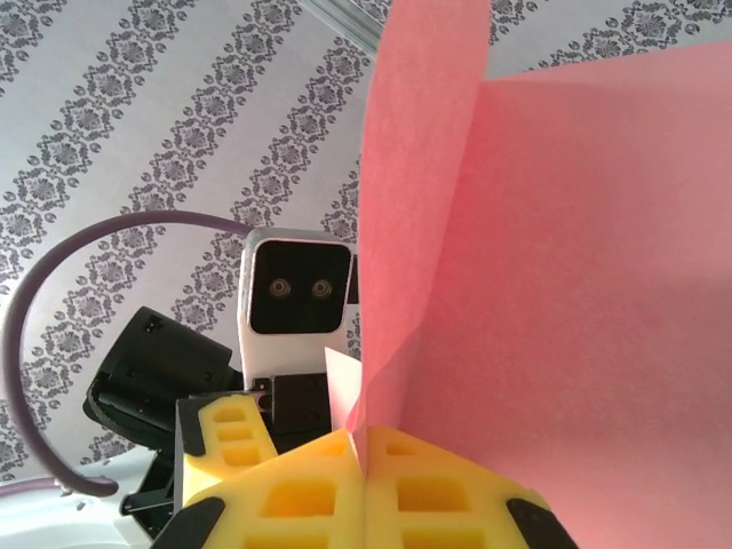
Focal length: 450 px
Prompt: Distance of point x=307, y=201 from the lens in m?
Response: 0.743

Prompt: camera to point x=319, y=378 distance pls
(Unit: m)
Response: 0.188

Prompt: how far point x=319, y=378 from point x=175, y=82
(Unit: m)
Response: 0.650

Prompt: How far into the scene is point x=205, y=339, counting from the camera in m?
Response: 0.255

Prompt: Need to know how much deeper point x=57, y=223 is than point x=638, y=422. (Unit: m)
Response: 0.491

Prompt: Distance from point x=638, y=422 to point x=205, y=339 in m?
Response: 0.212

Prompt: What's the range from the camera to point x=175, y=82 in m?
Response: 0.673

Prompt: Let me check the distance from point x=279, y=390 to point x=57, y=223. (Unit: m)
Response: 0.625

